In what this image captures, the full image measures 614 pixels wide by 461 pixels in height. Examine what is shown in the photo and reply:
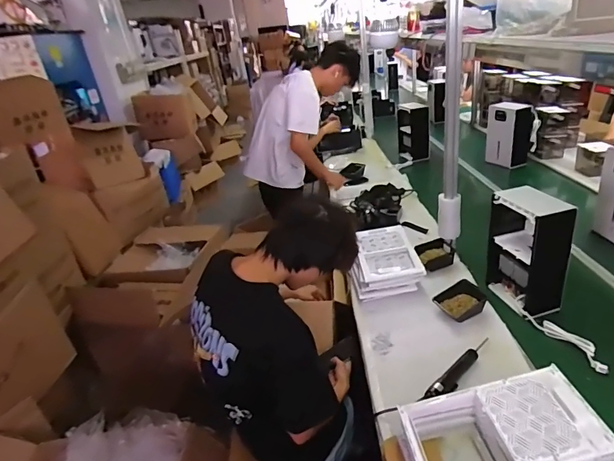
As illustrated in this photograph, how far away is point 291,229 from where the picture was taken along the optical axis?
1.074m

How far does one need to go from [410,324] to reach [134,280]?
6.008ft

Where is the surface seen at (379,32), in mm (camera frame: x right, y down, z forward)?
(337, -910, 1864)

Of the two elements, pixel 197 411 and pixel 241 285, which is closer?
pixel 241 285

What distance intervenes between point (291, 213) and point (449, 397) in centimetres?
57.5

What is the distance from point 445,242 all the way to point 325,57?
117.2 cm

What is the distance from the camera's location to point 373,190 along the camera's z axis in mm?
2141

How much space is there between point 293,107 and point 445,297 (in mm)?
1209

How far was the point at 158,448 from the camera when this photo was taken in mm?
1508

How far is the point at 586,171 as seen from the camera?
87.51 inches

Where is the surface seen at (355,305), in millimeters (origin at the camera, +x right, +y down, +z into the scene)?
(168, 256, 1397)

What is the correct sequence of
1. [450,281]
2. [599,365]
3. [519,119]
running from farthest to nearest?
[519,119] → [450,281] → [599,365]

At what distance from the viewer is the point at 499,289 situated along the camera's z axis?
54.02 inches

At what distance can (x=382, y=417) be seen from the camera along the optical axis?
1.009 meters

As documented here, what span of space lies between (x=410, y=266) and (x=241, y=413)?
71.1 centimetres

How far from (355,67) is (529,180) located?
1.244 m

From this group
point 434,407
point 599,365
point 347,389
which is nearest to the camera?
point 434,407

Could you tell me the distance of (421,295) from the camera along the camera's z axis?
53.83 inches

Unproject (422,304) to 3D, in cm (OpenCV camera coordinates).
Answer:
(37.9, 24.2, 132.0)

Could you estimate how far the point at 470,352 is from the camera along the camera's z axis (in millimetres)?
1089

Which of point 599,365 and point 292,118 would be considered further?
point 292,118

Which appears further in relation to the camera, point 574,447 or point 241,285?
point 241,285

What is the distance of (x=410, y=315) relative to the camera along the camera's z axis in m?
1.287
